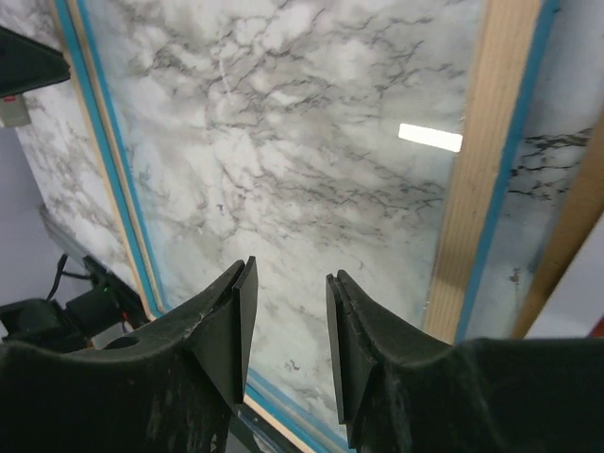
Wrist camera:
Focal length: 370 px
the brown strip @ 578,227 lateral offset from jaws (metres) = right by 0.099
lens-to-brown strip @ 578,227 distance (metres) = 0.125
